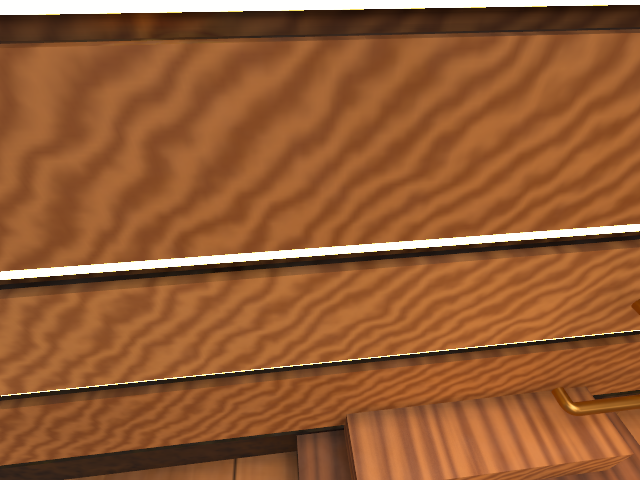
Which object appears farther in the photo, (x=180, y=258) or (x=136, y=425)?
(x=136, y=425)

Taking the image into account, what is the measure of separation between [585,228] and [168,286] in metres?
0.50

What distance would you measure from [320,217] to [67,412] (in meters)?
0.54

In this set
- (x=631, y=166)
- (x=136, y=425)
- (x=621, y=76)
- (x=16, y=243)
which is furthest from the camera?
(x=136, y=425)

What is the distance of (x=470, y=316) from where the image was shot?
19.59 inches

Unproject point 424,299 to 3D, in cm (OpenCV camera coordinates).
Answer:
(13.9, 7.9, 45.9)

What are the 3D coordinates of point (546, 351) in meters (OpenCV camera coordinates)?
(0.390, 0.192, 0.594)

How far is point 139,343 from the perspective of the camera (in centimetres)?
45.3

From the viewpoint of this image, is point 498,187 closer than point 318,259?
Yes

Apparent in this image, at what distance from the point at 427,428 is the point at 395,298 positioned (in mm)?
358

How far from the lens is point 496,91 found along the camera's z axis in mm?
286

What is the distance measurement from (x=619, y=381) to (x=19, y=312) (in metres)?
1.04

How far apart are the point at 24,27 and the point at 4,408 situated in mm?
559

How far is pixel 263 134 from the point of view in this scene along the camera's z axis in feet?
0.94

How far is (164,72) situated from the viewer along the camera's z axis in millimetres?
250

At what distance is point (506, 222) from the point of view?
0.38m

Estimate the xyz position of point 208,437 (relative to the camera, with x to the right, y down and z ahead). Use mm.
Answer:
(-216, 383, 669)

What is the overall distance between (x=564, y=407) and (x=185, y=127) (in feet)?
2.37

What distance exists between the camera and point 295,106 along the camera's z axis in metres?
0.28

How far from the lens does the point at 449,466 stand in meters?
0.60

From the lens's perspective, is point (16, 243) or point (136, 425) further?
point (136, 425)

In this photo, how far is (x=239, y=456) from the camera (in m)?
0.77

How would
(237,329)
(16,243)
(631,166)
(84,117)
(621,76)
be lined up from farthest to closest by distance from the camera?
(237,329), (631,166), (16,243), (621,76), (84,117)
